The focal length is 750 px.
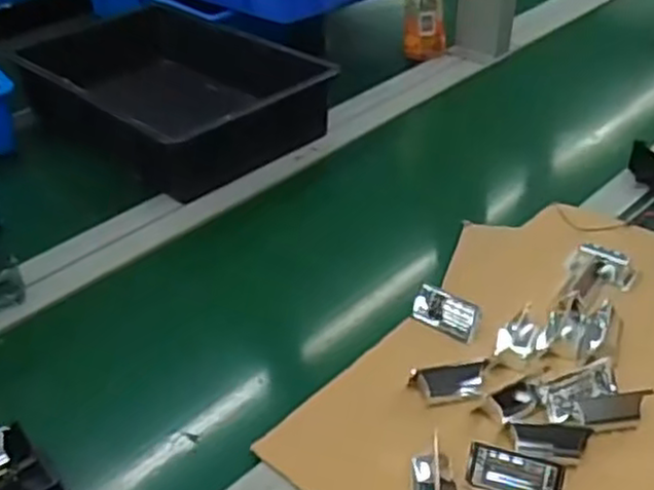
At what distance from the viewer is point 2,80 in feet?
3.447

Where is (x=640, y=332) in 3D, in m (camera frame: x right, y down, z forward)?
(0.272, 0.077, 0.672)

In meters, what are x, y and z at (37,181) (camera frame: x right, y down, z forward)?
(-0.416, -0.091, 1.066)

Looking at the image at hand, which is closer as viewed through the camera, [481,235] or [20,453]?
[20,453]

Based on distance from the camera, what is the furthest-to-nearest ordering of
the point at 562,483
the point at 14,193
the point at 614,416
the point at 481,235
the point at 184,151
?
1. the point at 14,193
2. the point at 184,151
3. the point at 481,235
4. the point at 614,416
5. the point at 562,483

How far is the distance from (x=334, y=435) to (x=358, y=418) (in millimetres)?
25

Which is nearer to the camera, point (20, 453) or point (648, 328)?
point (20, 453)

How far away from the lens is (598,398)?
1.973 feet

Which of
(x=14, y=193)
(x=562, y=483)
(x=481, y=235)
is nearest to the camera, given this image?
(x=562, y=483)

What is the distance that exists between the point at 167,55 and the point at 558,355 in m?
0.843

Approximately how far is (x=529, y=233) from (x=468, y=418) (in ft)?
0.884

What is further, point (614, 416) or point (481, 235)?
point (481, 235)

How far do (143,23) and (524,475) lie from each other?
0.999m

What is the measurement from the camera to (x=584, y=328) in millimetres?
677

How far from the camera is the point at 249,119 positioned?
93.7 cm

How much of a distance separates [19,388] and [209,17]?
29.04 inches

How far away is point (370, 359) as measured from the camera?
64.4cm

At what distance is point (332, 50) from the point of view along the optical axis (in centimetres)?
166.3

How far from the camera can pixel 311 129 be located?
1026mm

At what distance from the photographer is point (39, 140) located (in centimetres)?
113.7

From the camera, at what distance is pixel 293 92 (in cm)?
97.7

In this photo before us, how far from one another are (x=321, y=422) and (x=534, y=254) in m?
0.304

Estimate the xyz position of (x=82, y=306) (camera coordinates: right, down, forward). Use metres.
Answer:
(-0.269, 0.068, 0.816)
